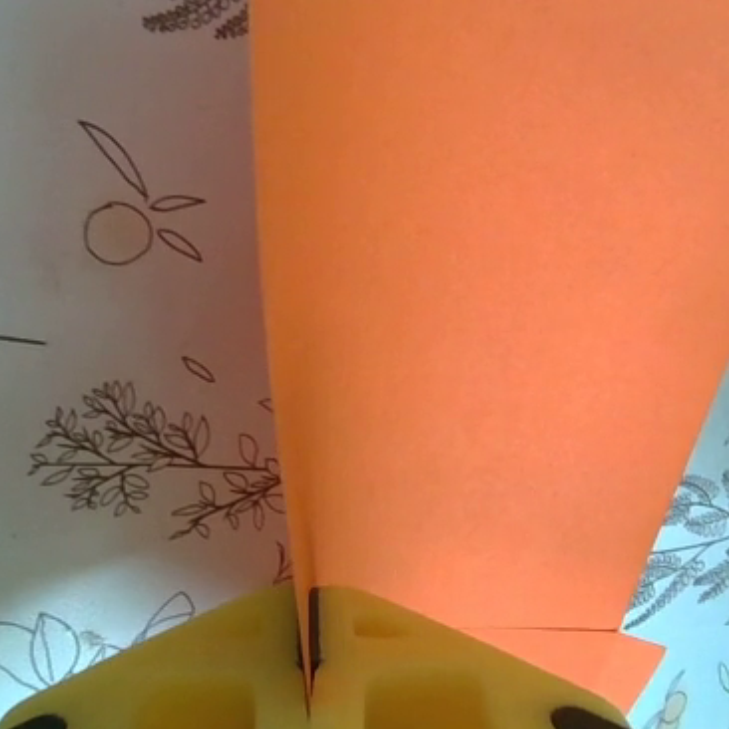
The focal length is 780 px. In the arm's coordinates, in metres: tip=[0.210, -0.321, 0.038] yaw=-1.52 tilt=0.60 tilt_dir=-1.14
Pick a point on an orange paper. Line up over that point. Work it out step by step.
Orange paper: pixel (546, 94)
Where the gripper would land: (219, 543)
Offset right in the picture ≈ 0.038 m
Offset up in the picture ≈ 0.062 m
Picture right, in the arm's axes = (cos(yaw), sin(yaw)) = (cos(-1.52), sin(-1.52)) = (0.051, -0.999)
Picture up, in the arm's axes = (-sin(yaw), cos(yaw)) = (0.999, 0.051)
Move = offset right × picture right + offset up × picture up = 0.038 × (0.051, -0.999) + 0.062 × (0.999, 0.051) = (0.064, -0.035) m
Goal = tip + move = (0.210, -0.321) + (0.064, -0.035) = (0.274, -0.356) m
Distance to move = √(0.064² + (-0.035)²) = 0.073 m
Lined up before the move (within 0.02 m)? 0.073 ≥ 0.02, so no
